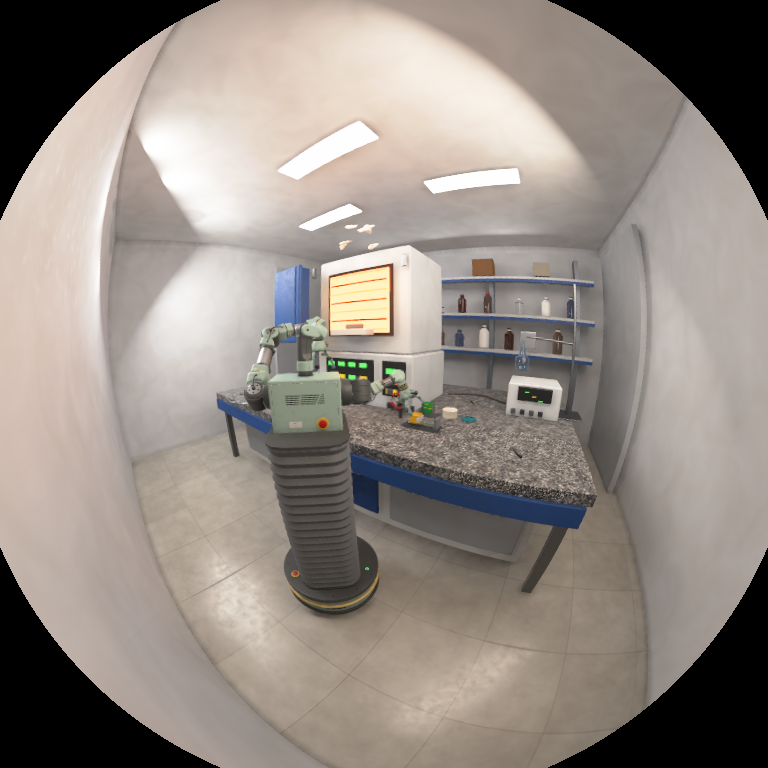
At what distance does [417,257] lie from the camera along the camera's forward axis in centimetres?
179.6

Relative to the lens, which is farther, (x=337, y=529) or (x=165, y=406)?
(x=165, y=406)

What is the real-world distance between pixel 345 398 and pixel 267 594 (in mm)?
1352

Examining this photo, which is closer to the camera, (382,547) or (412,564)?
(412,564)

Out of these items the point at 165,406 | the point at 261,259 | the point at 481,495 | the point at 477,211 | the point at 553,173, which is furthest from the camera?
the point at 261,259

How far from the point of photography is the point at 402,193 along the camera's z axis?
2113 millimetres

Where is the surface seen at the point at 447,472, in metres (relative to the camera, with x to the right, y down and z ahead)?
(0.302, 0.421, 1.120)

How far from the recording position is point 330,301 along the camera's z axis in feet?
7.021

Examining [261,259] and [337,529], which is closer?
[337,529]

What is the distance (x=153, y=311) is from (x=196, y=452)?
6.665 ft

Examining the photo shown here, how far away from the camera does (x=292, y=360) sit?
4.405 metres

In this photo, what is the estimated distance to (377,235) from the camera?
337.9 cm

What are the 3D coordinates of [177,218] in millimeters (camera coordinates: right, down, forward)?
(-2399, -1923, 1755)

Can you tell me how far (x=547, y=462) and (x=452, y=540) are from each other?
0.840m

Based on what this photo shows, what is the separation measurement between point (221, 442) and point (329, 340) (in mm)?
2423

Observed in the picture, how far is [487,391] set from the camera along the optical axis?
2.632m

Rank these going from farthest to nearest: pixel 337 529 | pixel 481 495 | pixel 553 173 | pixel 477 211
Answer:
pixel 477 211 > pixel 553 173 > pixel 481 495 > pixel 337 529

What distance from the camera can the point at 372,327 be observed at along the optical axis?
1948mm

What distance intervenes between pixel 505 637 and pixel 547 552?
54.2cm

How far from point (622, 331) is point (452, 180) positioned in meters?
2.369

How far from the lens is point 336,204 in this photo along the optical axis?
2.325 meters

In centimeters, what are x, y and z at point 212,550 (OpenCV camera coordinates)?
(-127.6, 123.9, 127.1)

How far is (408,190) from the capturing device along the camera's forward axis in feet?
6.708
